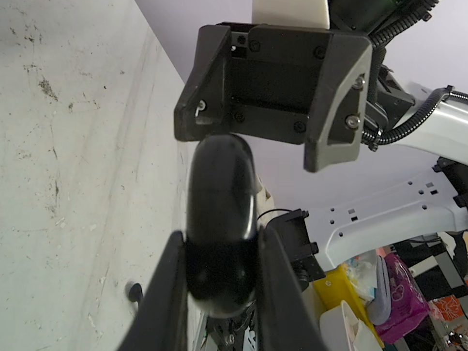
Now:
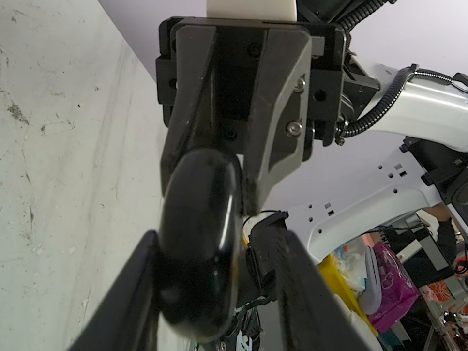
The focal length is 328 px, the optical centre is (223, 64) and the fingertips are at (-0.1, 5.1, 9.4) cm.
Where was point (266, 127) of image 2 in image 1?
[326, 116]
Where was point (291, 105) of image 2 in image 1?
[348, 99]
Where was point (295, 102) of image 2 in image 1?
[353, 97]
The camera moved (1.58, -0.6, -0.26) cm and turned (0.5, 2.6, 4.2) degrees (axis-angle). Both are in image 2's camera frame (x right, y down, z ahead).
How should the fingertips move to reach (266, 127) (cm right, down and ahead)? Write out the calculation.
Match in image 1: (326, 116)
Lens distortion: small
Without the rotation = (326, 116) rotated by (-0.5, -2.6, -4.2) degrees = (314, 111)
Disparity in x = 314 - 266 = 48 px
Pixels from centre = 314 - 223 = 91 px
Depth = (focal length × move right - pixels from centre × move ahead) / disparity = (328 × 1.58 - 91 × (-0.26)) / 48 = (518.24 - (-23.66)) / 48 = 541.9 / 48 = 11.3 cm
Right of the camera ≈ 1.5 cm
Down from the camera ≈ 2.0 cm
From the fingertips = (right, down, depth) - fingertips = (1.5, 2.0, 11.3) - (-0.1, 5.1, 9.4) = (1.6, -3.1, 1.9) cm
Between the fingers? no
